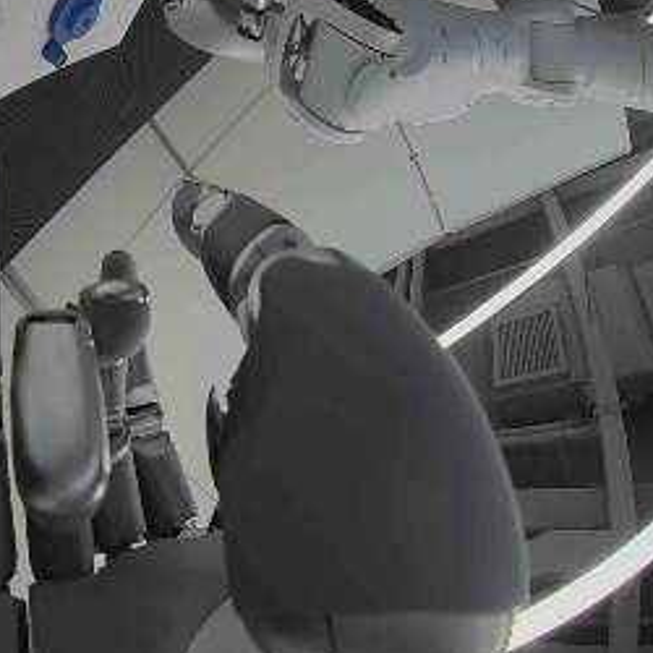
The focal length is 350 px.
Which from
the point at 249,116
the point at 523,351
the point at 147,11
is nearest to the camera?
the point at 147,11

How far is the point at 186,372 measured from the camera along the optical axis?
1.55 meters

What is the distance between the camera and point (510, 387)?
8.030 feet

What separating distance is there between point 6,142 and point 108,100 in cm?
30.0

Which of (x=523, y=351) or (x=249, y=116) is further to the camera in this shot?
(x=523, y=351)

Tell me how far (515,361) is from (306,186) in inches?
71.03

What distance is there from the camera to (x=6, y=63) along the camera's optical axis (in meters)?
0.18

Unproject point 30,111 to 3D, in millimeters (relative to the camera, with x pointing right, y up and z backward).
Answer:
(-330, 215, -284)

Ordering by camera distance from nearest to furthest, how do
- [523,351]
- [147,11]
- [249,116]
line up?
[147,11] → [249,116] → [523,351]

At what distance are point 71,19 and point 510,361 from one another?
2805mm

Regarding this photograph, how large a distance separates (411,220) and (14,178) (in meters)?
1.67

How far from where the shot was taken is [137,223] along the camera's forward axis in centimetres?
158.3

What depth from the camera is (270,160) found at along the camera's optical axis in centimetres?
171.5

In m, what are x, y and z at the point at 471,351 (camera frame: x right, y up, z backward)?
(1.214, -0.156, -2.918)

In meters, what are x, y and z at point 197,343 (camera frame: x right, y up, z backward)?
(-0.596, -0.064, -1.570)

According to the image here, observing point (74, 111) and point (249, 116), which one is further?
point (249, 116)

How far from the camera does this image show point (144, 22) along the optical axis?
1.325 ft

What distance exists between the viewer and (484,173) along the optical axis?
64.30 inches

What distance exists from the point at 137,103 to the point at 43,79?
52.7 cm

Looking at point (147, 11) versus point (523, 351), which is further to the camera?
point (523, 351)

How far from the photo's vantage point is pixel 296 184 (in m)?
1.75

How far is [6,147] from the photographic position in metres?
0.28

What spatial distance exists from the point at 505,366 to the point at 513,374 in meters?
0.08
